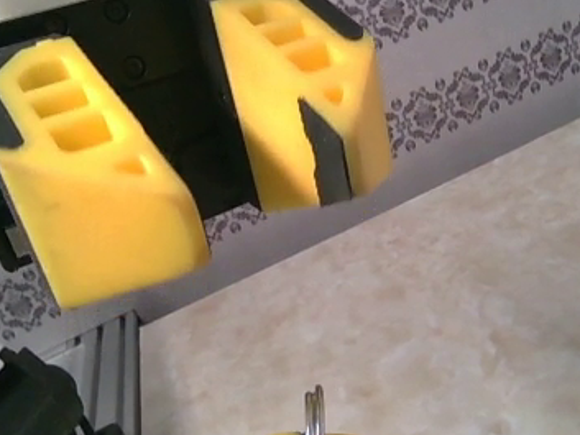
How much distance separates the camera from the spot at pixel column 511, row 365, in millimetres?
The spot at pixel column 511, row 365 appears at a camera distance of 474 millimetres.
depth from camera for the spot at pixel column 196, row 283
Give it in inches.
From where the picture was taken, the spot at pixel column 196, row 283 is about 31.3 inches away.
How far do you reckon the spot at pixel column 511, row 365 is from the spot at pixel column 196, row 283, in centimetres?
As the crow flies, the spot at pixel column 511, row 365 to the spot at pixel column 196, row 283 is 42.7 centimetres.
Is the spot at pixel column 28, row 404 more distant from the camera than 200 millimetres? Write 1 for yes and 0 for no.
1
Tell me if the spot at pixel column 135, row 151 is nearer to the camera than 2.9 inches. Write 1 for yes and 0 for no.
0
